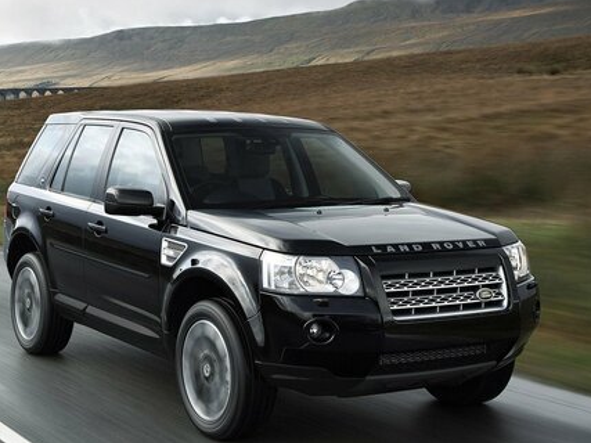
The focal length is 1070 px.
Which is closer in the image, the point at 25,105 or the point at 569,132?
the point at 569,132

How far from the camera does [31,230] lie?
25.0 ft

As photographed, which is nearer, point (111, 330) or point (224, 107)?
point (111, 330)

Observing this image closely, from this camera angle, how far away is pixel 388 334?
5.02 m

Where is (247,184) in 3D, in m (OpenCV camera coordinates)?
(-0.28, -0.22, 6.27)

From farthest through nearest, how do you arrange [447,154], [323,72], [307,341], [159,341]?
[323,72]
[447,154]
[159,341]
[307,341]

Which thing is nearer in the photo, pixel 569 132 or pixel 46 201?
pixel 46 201

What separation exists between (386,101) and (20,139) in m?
21.7

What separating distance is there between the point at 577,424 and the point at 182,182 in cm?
259

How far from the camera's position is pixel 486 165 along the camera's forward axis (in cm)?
1919

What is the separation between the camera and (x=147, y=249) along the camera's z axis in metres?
6.09

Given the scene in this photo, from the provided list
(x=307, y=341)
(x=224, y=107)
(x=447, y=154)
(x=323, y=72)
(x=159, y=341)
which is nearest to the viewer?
(x=307, y=341)

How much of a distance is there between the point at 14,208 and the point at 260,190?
258cm

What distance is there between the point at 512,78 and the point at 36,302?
4032 cm

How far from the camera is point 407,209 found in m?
6.10

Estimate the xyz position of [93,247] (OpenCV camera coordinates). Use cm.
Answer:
(-127, 16, 671)

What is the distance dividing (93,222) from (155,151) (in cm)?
71

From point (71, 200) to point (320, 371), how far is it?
2779mm

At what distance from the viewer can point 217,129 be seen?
6505 millimetres

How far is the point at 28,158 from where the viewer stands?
26.8 feet

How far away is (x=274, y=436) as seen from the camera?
5649 mm

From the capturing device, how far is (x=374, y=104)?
39.0 meters

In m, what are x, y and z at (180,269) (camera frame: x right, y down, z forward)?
(-0.62, 0.26, 5.72)
